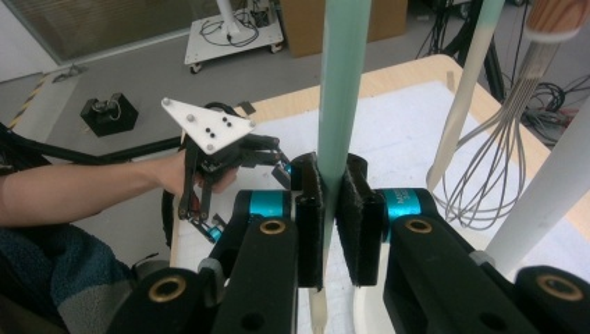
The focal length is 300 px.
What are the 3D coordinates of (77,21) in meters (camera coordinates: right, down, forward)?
(-1.632, -1.081, 2.243)

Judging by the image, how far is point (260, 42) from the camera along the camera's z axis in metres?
1.956

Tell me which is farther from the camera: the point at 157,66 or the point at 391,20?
the point at 157,66

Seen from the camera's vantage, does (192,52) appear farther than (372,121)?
Yes

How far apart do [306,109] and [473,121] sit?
0.298m

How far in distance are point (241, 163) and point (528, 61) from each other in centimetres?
29.1

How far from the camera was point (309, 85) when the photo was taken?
5.570ft

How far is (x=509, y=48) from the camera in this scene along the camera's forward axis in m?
1.649

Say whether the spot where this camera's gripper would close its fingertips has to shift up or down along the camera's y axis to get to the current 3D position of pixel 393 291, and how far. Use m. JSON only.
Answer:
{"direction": "down", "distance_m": 0.024}

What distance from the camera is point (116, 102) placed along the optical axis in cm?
164.3

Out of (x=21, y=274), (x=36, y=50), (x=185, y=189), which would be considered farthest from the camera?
(x=36, y=50)

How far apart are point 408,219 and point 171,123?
1805 millimetres

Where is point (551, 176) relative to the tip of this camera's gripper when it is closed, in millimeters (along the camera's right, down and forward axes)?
(106, -2, 22)

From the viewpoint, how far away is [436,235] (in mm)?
65

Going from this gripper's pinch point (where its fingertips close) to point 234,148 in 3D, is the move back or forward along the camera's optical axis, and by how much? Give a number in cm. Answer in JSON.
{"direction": "forward", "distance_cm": 24.1}

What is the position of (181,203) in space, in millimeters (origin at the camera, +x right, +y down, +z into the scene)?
(-125, 41, 331)

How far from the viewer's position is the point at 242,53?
6.744ft

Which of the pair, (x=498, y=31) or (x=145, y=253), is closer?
(x=145, y=253)

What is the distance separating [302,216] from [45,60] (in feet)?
10.262

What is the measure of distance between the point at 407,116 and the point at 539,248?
0.892 ft

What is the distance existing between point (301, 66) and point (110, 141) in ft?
3.889

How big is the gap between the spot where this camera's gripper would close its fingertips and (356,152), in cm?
39.4

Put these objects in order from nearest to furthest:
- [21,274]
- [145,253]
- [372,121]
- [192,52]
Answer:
[21,274] → [372,121] → [145,253] → [192,52]

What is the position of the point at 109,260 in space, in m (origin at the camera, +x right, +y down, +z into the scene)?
(-0.283, 0.144, 0.456)

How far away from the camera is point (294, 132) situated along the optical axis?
1.816 ft

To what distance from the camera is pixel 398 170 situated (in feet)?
1.502

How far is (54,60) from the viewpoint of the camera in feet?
7.840
